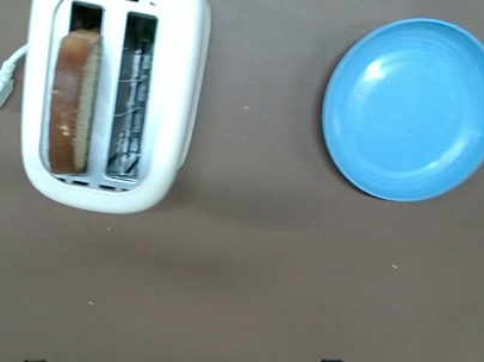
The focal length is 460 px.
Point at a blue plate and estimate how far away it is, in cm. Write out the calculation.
Location: (414, 107)
Edges: (413, 19), (413, 200)
Size in the image = 200 - 19 = 181 px
Real size: about 19.8 cm
Distance from the camera = focal length * real size / size in the image = 460 * 19.8 / 181 = 50.3 cm
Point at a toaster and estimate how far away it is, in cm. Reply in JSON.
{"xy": [119, 24], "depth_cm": 35.1}
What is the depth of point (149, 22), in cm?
36.0
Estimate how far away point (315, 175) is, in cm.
54.1
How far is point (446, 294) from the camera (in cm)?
58.3
